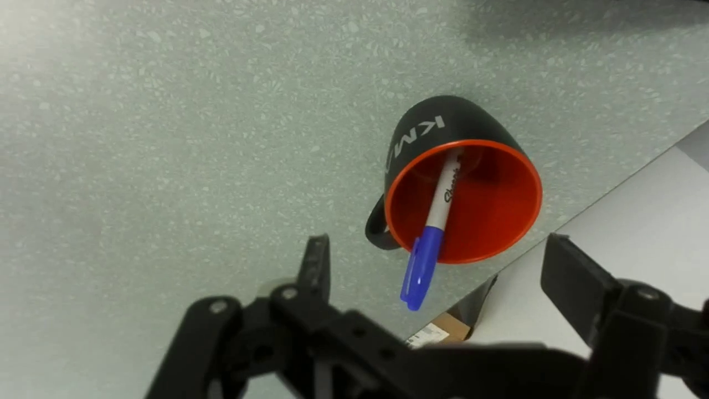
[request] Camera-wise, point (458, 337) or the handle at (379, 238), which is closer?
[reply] the handle at (379, 238)
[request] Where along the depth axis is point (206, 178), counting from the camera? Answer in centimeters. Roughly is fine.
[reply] 33 cm
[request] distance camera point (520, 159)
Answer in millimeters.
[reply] 221 mm
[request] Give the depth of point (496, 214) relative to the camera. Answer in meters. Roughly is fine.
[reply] 0.27 m
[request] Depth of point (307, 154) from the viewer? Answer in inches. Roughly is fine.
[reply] 12 in
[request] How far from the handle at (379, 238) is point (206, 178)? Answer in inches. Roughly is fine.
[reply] 6 in
